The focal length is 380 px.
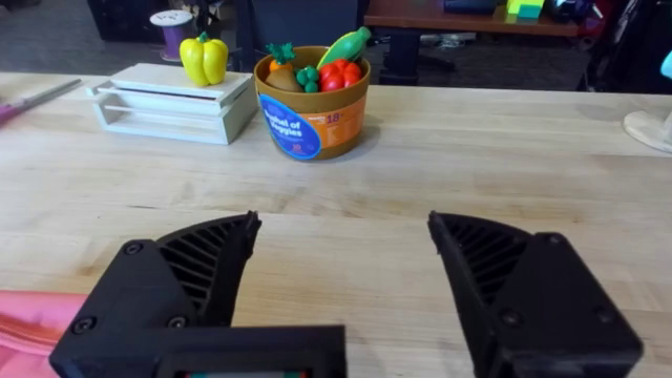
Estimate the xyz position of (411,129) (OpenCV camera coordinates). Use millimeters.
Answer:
(99, -76, 541)

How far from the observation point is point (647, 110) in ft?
1.922

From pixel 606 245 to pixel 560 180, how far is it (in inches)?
4.00

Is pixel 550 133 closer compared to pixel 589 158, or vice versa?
pixel 589 158

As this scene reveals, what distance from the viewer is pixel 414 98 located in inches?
24.23

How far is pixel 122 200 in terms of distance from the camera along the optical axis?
42.5cm

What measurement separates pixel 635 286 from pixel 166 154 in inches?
20.68

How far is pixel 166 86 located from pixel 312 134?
8.73 inches

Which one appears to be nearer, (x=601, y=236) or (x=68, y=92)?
(x=601, y=236)

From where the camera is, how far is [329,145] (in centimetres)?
46.2

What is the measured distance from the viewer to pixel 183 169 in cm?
46.8

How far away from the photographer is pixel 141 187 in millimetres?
441

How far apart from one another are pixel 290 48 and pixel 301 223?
216 mm

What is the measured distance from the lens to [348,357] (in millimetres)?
290

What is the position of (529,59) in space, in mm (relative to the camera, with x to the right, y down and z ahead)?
(1543, -1015, 3127)

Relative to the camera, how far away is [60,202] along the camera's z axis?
1.385ft

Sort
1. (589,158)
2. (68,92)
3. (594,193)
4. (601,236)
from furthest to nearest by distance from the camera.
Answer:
(68,92)
(589,158)
(594,193)
(601,236)

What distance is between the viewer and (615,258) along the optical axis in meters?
0.364

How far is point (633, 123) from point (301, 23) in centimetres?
109.0

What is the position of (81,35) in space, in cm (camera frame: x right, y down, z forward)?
(-218.5, -125.1, 322.1)

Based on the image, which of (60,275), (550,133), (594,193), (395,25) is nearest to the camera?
(60,275)

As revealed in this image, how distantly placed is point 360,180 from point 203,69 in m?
0.253
